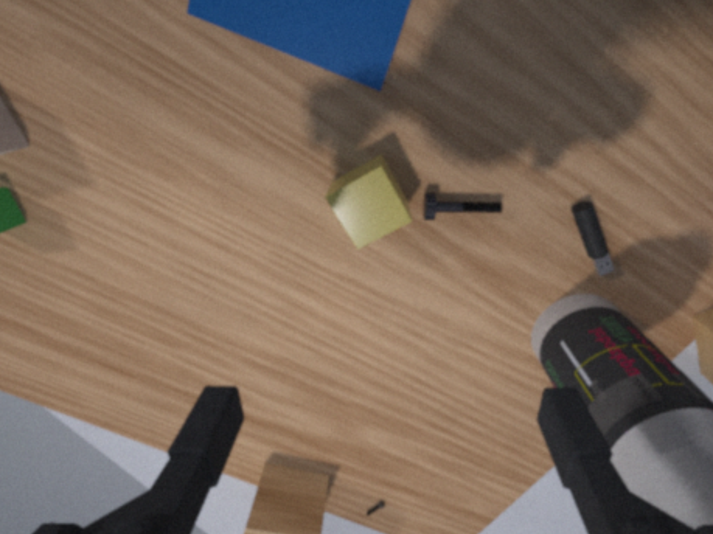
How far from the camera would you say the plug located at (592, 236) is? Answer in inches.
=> 7.9in
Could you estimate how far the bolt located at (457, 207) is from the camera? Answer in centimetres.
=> 20.0cm
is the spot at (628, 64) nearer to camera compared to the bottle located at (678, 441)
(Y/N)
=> N
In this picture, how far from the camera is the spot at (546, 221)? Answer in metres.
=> 0.210m
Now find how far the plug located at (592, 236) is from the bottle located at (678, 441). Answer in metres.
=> 0.103m
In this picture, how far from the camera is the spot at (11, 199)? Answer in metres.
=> 0.223m
